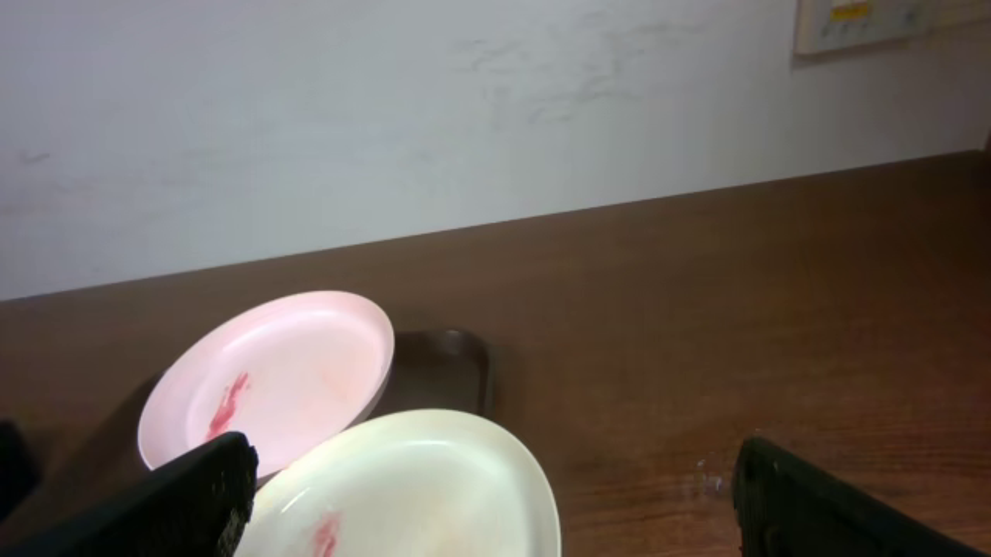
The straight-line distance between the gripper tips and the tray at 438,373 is 301 millimeters.
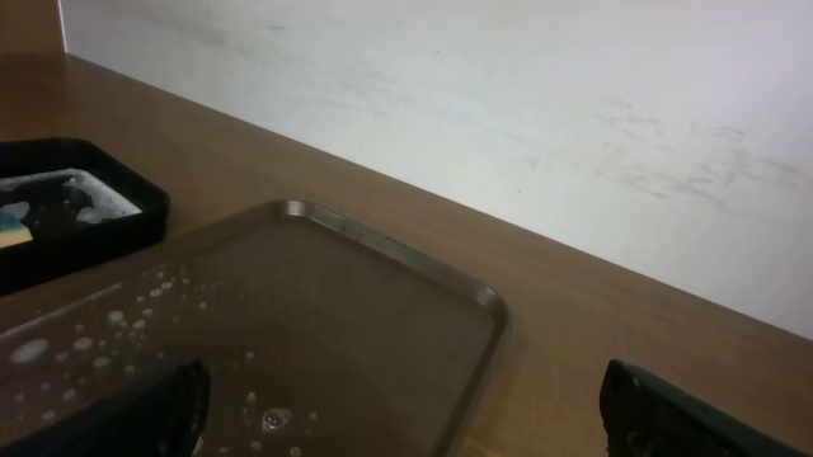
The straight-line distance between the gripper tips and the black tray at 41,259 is 348 millimeters.
